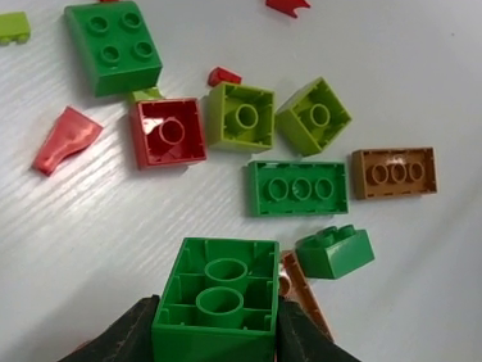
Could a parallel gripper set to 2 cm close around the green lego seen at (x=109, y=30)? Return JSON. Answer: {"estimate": false}
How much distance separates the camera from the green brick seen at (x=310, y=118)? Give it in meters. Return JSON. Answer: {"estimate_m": 0.286}
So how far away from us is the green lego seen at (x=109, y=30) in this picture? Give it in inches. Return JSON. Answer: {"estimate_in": 9.1}
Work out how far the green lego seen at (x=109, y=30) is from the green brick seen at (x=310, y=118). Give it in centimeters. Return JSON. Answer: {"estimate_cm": 11.8}
